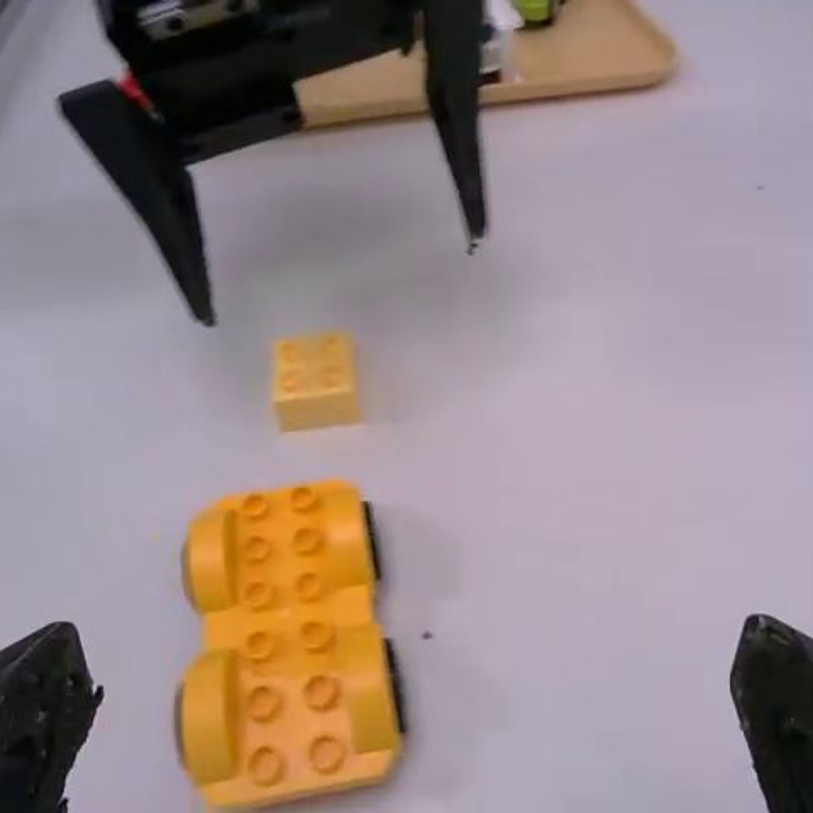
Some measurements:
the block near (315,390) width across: 3.2 centimeters
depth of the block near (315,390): 25.8 centimeters
